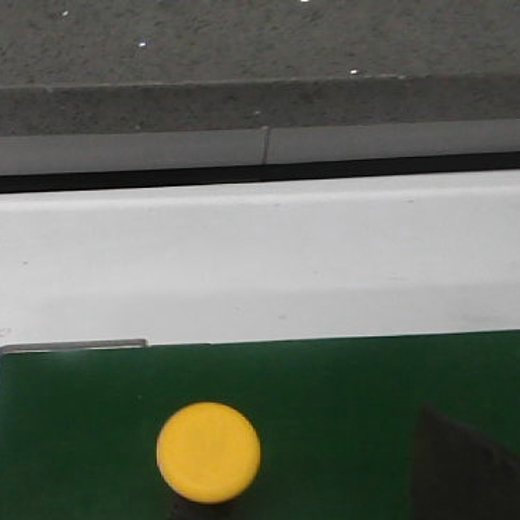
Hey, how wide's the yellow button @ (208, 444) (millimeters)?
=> About 39 millimeters
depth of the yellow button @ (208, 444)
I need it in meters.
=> About 0.268 meters
